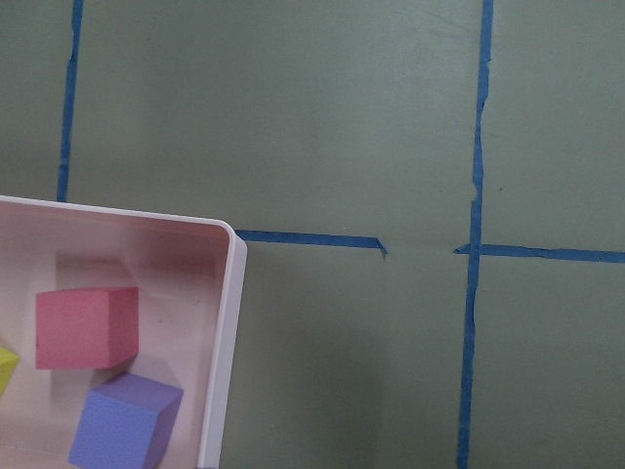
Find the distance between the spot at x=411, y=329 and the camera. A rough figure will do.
Roughly 16 in.
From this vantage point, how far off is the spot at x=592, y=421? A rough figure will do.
Roughly 16 in.
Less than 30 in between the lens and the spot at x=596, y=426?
Yes.
